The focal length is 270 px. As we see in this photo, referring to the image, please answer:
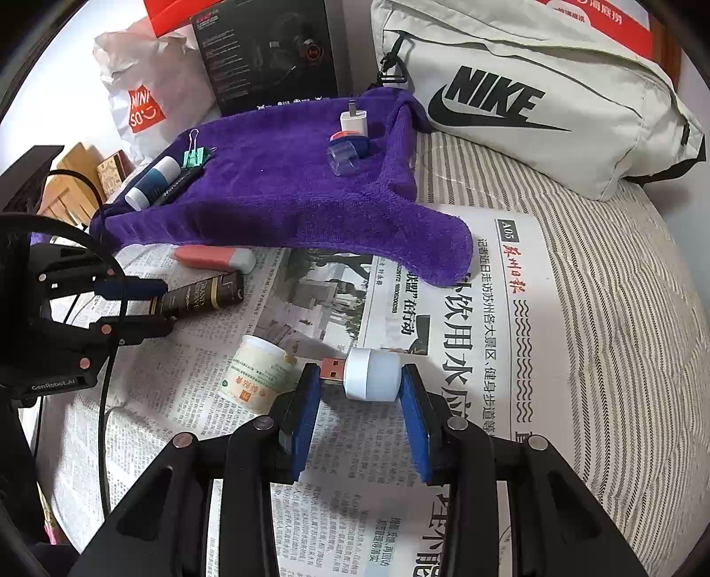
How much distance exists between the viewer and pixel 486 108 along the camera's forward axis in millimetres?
188

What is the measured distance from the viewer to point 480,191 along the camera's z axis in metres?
0.196

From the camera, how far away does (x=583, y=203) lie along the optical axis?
187 millimetres

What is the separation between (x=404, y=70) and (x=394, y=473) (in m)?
0.330

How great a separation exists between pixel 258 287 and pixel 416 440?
0.428ft

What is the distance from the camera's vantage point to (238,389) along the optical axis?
0.333 feet

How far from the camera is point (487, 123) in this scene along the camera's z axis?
0.659 feet

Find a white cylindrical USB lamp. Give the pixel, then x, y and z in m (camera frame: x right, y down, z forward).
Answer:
(370, 374), at (0.004, 0.028, 0.104)

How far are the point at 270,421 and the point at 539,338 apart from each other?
0.135 m

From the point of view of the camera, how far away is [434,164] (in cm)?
21.9

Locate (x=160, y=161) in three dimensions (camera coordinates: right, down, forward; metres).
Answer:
(-0.249, -0.175, 0.236)

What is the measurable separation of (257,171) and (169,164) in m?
0.137

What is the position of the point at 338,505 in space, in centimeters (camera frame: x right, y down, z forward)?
(-0.9, 8.3, 8.9)

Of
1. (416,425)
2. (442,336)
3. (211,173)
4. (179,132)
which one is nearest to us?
(416,425)

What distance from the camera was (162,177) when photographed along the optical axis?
0.774 ft

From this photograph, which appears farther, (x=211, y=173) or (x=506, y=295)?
(x=211, y=173)

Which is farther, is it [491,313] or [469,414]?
[491,313]

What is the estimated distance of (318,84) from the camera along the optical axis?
0.294 metres
